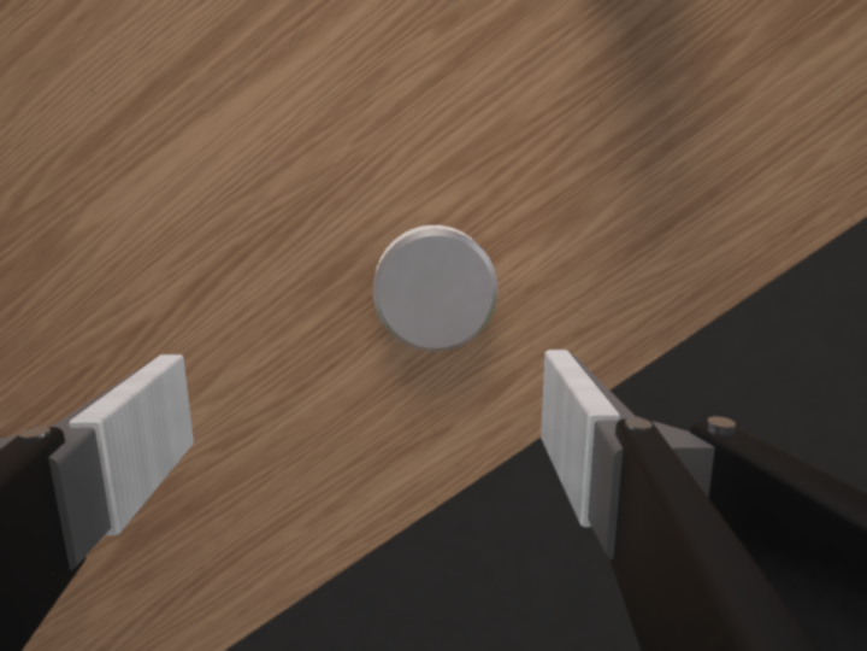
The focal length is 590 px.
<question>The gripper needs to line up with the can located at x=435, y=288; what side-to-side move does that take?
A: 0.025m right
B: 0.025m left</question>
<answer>A</answer>
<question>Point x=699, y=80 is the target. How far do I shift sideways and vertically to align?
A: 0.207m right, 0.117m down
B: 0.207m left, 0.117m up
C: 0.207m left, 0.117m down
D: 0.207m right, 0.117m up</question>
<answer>D</answer>
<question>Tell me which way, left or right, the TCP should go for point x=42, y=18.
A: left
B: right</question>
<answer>A</answer>
